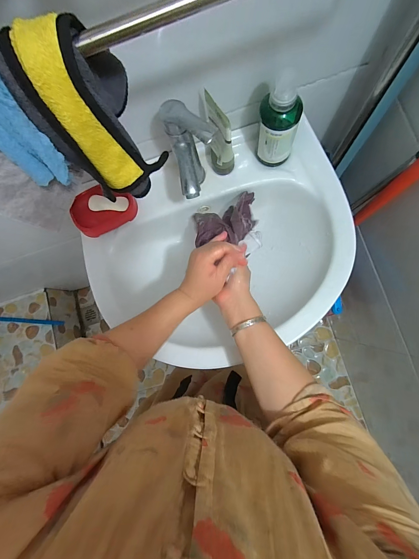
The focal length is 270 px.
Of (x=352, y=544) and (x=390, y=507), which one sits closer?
(x=352, y=544)

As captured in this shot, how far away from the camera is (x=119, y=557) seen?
0.541 ft

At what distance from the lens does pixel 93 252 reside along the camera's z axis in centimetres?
58.5

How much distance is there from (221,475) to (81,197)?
0.555 m

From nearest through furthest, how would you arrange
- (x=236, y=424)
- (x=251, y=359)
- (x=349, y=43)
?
(x=236, y=424), (x=251, y=359), (x=349, y=43)

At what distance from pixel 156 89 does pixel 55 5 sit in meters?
0.200

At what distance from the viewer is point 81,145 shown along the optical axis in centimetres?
25.9

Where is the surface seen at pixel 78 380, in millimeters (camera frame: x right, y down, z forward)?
(-155, 120, 317)

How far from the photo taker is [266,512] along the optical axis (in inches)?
8.09

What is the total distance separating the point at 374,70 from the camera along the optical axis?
0.529m

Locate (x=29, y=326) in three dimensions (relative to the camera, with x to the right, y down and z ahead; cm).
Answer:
(-86.3, 22.5, 128.0)

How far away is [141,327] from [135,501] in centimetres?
22.6

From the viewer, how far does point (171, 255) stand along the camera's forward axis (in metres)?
0.691

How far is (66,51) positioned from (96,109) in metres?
0.043

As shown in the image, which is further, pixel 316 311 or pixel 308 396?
pixel 316 311

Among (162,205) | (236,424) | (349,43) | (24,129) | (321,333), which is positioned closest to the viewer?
(24,129)

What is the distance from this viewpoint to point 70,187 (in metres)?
0.374

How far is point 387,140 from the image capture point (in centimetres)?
56.9

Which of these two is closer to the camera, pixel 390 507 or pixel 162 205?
pixel 390 507

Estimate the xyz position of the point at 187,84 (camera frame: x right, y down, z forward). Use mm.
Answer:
(-39, -349, 479)

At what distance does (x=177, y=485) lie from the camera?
0.226m

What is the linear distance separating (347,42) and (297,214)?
0.295m

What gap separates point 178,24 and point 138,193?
29.2cm
